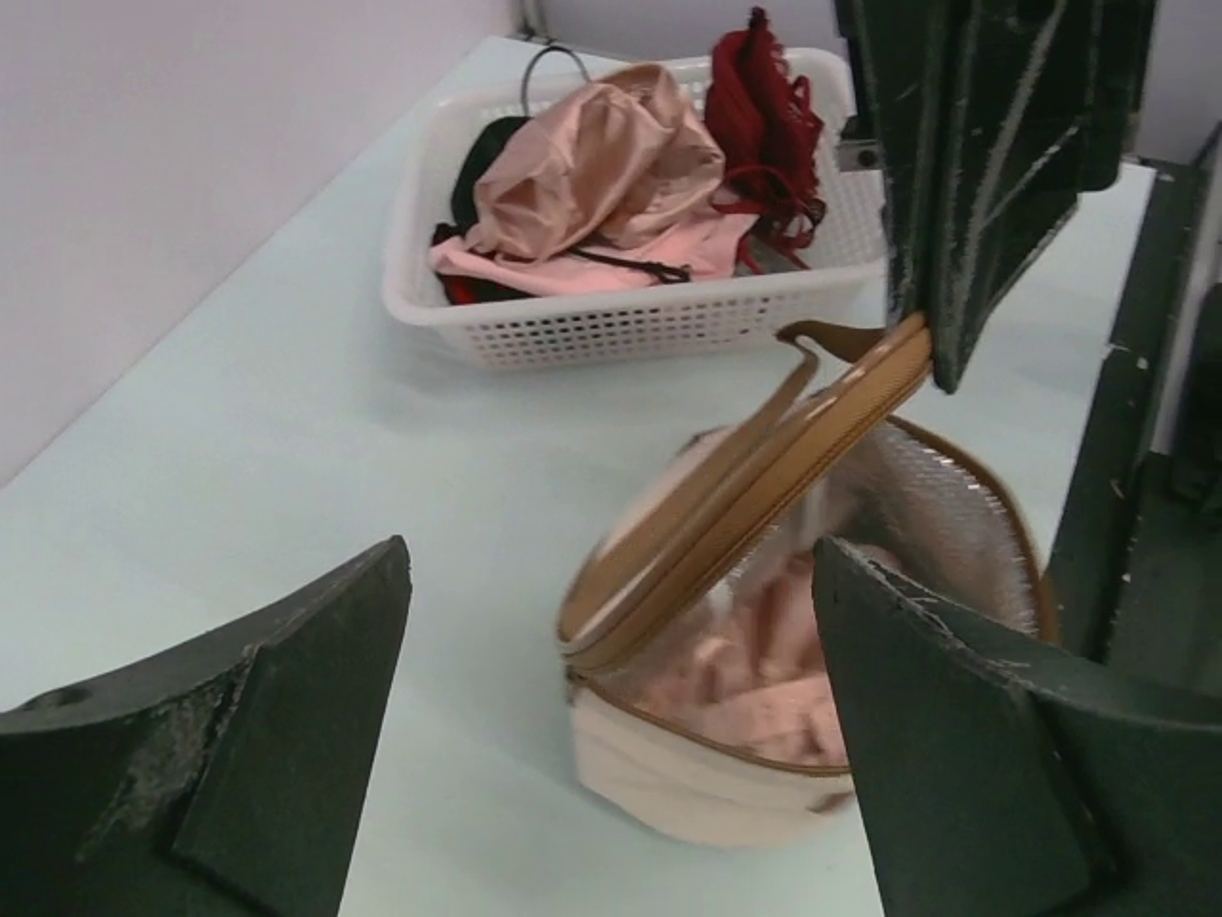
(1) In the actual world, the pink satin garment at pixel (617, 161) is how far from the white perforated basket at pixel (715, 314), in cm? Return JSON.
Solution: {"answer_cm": 12.7}
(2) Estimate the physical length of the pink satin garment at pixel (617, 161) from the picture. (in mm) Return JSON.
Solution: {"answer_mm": 183}
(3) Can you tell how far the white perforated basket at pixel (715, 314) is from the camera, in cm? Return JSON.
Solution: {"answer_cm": 50.7}
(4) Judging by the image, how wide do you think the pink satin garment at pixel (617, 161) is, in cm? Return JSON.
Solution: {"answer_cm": 10.5}
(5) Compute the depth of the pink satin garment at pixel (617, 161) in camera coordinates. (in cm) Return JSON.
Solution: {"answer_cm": 51.6}
